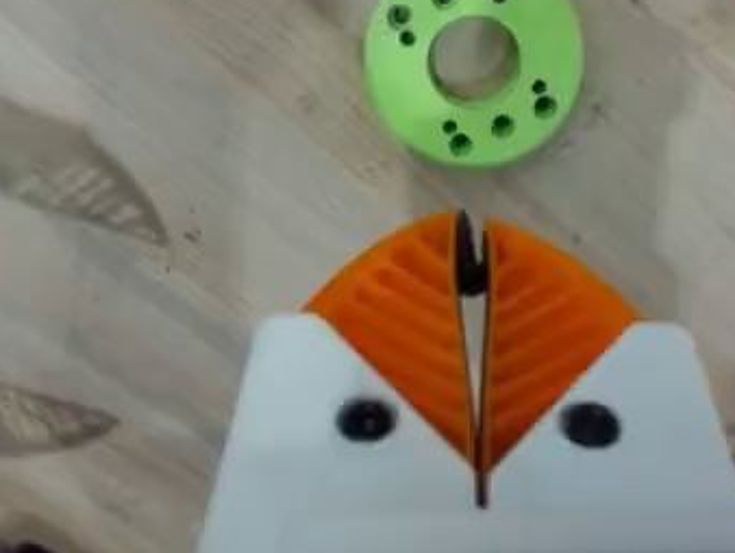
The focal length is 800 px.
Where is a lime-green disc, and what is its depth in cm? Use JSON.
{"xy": [475, 59], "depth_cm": 33.3}
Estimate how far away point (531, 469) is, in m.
0.11
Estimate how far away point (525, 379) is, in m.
0.13
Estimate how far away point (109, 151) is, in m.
0.35
